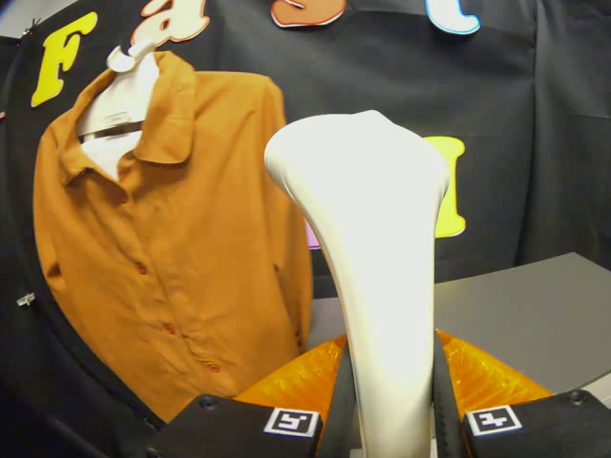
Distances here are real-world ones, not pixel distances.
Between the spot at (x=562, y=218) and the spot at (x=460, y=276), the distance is sixteen inches.
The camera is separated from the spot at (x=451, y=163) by thirty-one inches.
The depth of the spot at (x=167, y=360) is fifteen inches.
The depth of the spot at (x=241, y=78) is thirteen inches.
